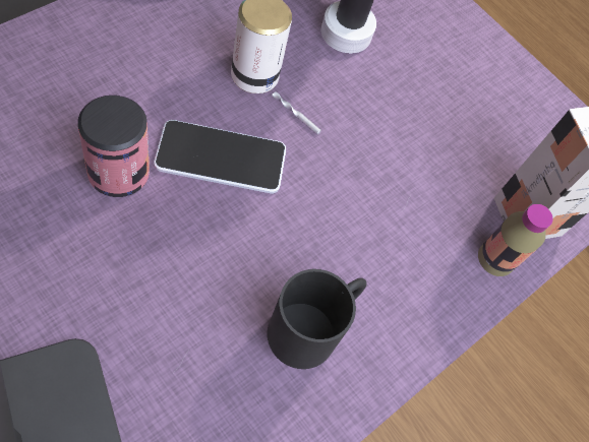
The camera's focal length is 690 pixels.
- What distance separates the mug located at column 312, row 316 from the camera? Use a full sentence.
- Measured from the camera, the mug located at column 312, row 316 is 79.7 centimeters away.
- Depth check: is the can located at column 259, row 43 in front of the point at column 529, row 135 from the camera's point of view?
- Yes
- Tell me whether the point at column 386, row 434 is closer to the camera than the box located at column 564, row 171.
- No
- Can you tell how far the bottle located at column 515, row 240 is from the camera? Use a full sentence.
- The distance between the camera and the bottle located at column 515, row 240 comes out to 79.5 centimeters.
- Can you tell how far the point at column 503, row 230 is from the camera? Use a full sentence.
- Looking through the camera, the point at column 503, row 230 is about 81.0 centimeters away.
